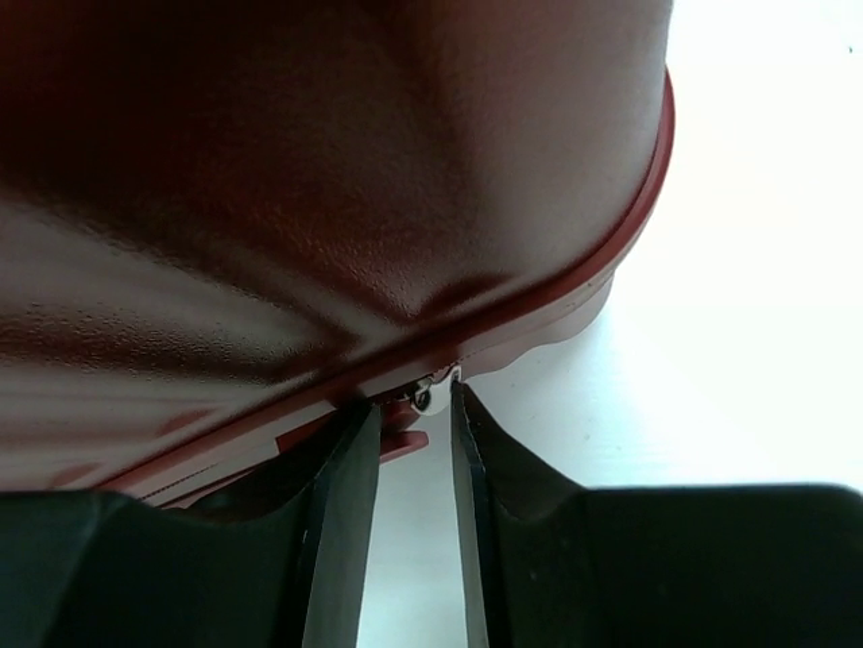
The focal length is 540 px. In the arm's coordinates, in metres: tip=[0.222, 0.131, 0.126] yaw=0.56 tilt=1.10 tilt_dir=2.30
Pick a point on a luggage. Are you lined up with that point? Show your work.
Luggage: at (337, 176)
Going straight down, the gripper lands at: (415, 396)
Gap right in the picture ≈ 0.022 m (as if seen from straight overhead; perspective puts the point's pixel left of the landing spot)
Gap up in the picture ≈ 0.020 m
Picture right, in the arm's axes = (cos(yaw), sin(yaw)) = (cos(0.56), sin(0.56)) = (0.847, 0.531)
Picture up, in the arm's axes = (-sin(yaw), cos(yaw)) = (-0.531, 0.847)
Move = gap right × picture right + gap up × picture up = 0.022 × (0.847, 0.531) + 0.020 × (-0.531, 0.847) = (0.008, 0.029) m
Goal = tip + move = (0.222, 0.131) + (0.008, 0.029) = (0.230, 0.160) m
Distance to move = √(0.008² + 0.029²) = 0.030 m
Lined up (within 0.02 m)? 0.030 ≥ 0.02, so no
